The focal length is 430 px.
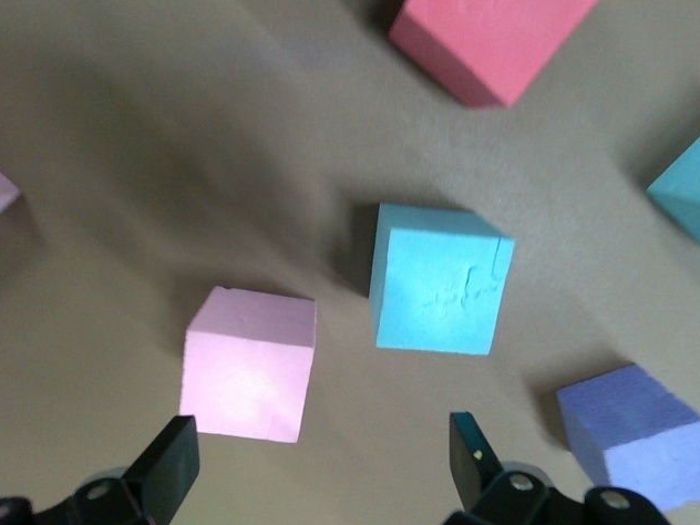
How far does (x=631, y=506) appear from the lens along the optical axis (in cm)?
9.2

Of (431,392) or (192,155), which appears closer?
(192,155)

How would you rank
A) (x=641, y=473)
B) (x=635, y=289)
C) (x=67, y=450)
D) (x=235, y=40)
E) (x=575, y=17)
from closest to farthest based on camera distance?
(x=575, y=17) → (x=235, y=40) → (x=641, y=473) → (x=635, y=289) → (x=67, y=450)

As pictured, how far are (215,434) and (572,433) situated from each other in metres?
0.241

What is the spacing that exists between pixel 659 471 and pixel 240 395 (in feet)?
0.785

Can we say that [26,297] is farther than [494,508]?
Yes

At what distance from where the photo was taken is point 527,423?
29.6cm

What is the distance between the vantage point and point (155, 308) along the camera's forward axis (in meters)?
0.264

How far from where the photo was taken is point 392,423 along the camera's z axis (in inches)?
11.65

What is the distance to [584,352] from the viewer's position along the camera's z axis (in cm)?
28.2

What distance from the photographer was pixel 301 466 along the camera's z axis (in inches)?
11.99

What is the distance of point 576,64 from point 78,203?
0.287 metres

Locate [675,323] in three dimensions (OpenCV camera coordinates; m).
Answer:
(0.214, 0.040, 0.278)

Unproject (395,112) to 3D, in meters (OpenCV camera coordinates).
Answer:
(0.025, -0.082, 0.234)

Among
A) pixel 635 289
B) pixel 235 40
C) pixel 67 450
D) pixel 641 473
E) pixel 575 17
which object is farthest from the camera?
pixel 67 450

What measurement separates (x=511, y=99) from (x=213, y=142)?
0.503 feet

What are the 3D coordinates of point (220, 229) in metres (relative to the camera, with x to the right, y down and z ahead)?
(-0.075, -0.019, 0.251)

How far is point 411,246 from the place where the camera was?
199 mm

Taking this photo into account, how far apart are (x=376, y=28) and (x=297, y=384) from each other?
18.8 cm

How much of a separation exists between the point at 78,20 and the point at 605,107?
28.1 cm

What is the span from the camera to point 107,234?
24.8 centimetres

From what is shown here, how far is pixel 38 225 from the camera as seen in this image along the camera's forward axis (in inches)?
9.65
